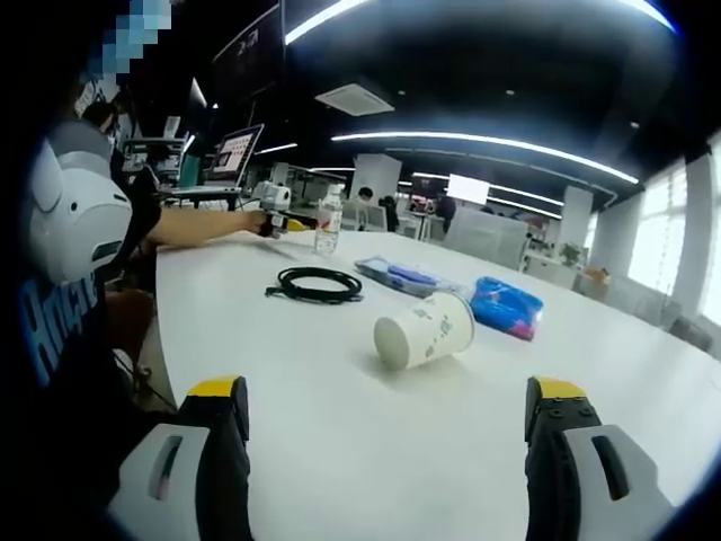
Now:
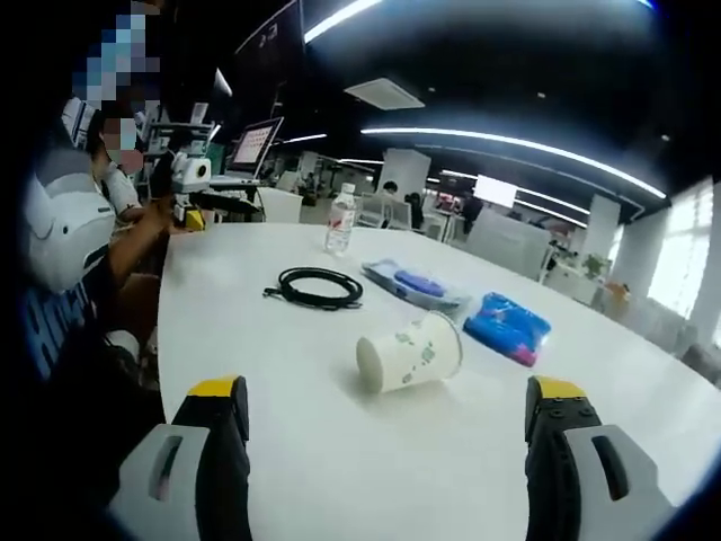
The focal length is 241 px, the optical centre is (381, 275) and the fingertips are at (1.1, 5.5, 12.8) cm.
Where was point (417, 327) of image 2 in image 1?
[431, 303]
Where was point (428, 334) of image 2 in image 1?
[442, 308]
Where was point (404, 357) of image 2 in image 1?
[425, 331]
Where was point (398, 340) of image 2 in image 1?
[417, 316]
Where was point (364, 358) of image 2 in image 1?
[385, 337]
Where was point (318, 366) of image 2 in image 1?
[332, 355]
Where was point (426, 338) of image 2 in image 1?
[441, 312]
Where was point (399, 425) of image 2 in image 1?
[415, 401]
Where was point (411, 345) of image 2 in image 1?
[430, 319]
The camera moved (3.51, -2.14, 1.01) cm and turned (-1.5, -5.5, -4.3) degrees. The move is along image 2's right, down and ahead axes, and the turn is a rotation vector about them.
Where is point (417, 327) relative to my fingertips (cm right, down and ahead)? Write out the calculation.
In image 1: (431, 303)
Lens distortion: small
Without the rotation = (431, 303) rotated by (1.5, 5.5, 4.3) degrees = (453, 302)
Parallax in x = 453 - 417 = 36 px
Pixels from centre = 453 - 381 = 72 px
Depth = (focal length · move right - pixels from centre · move ahead) / parallax = (241 · 3.51 - 72 · 1.01) / 36 = (845.91 - 72.72) / 36 = 773.19 / 36 = 21.5 cm
Right of the camera ≈ 3.3 cm
Down from the camera ≈ 4.8 cm
Offset = (right, down, depth) - fingertips = (3.3, 4.8, 21.5) - (1.1, 5.5, 12.8) = (2.2, -0.7, 8.7) cm
Is that point where the fingertips would close? no
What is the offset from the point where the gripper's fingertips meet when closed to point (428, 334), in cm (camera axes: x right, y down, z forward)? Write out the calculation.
In image 1: (442, 308)
Lens distortion: small
Without the rotation = (442, 308) rotated by (1.5, 5.5, 4.3) degrees = (465, 308)
Parallax in x = 465 - 428 = 37 px
Pixels from centre = 465 - 381 = 84 px
Depth = (focal length · move right - pixels from centre · move ahead) / parallax = (241 · 3.51 - 84 · 1.01) / 37 = (845.91 - 84.84) / 37 = 761.07 / 37 = 20.6 cm
Right of the camera ≈ 4.2 cm
Down from the camera ≈ 5.2 cm
Offset = (right, down, depth) - fingertips = (4.2, 5.2, 20.6) - (1.1, 5.5, 12.8) = (3.1, -0.3, 7.8) cm
Is that point where the fingertips would close? no
